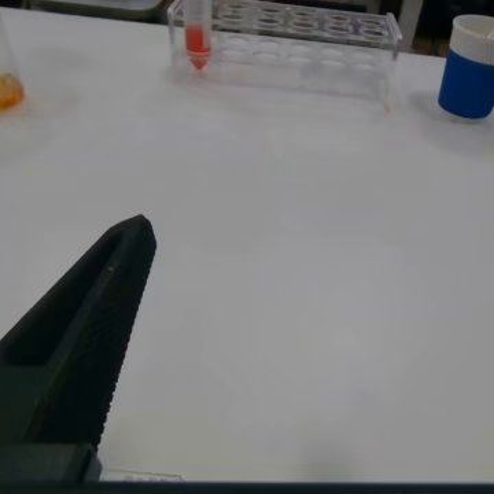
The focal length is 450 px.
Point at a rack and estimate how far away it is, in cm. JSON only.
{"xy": [284, 28], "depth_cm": 47.5}
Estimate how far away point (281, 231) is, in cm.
33.6
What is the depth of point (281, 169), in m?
0.394
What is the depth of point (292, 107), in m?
0.478
